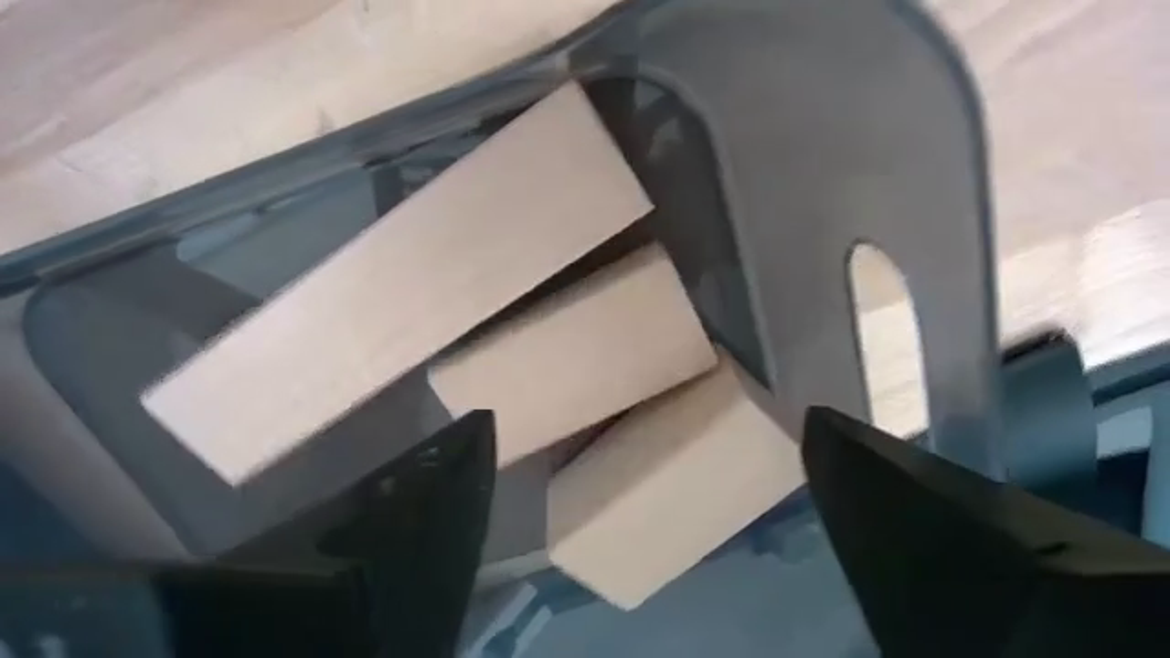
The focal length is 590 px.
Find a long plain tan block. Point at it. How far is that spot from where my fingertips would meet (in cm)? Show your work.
Where the fingertips would meet: pixel (644, 438), depth ≈ 11.0 cm
Long plain tan block: pixel (531, 201), depth ≈ 12.5 cm
Ahead = object depth − fingertip depth = 12.5 − 11.0 = 1.5 cm
Right of the fingertips ≈ -2.2 cm
Down from the fingertips ≈ -4.7 cm
Total distance = √(ahead² + right² + down²) = √(1.5² + (-2.2)² + (-4.7)²) = 5.4 cm
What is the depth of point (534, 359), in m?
0.141
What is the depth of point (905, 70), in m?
0.135
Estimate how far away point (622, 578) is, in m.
0.147
